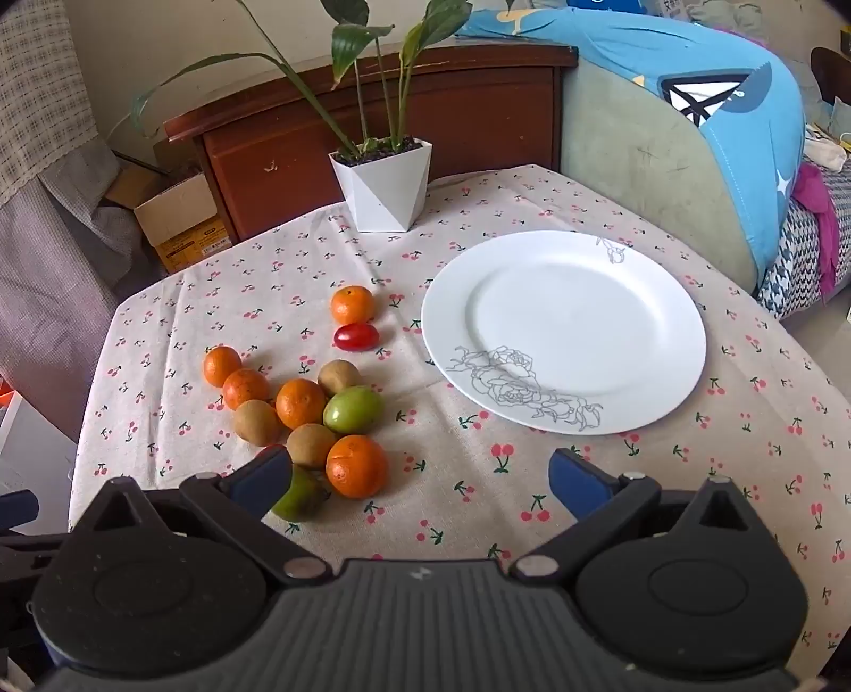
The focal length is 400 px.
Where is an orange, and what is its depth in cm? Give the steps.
Location: (356, 464)
Endpoints: (325, 467), (388, 467)
Span in the image = 388 - 325 = 63 px
True span ≈ 3.2 cm
Depth = focal length × true span / span in the image = 400 × 3.2 / 63 = 20.3 cm
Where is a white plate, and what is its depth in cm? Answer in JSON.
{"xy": [565, 332], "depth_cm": 26.0}
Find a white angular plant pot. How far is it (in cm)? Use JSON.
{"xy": [385, 190], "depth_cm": 35.3}
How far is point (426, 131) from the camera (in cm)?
41.4
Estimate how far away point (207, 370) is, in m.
0.252
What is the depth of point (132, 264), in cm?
47.0
